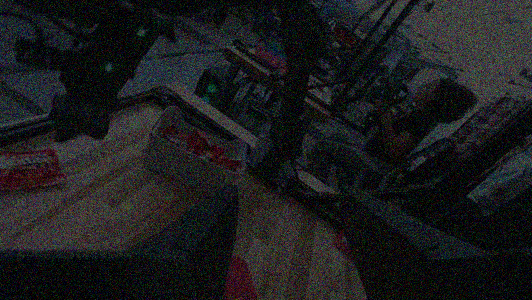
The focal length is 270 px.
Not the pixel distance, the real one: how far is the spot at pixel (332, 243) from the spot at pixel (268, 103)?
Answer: Roughly 2.34 metres
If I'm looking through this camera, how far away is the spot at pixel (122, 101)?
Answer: Roughly 0.62 metres
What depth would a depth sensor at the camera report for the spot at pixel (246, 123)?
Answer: Roughly 2.71 metres
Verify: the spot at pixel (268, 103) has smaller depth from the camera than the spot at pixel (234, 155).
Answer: No
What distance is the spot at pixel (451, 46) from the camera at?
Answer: Roughly 4.22 metres
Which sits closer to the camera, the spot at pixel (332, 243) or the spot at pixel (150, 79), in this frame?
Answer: The spot at pixel (332, 243)
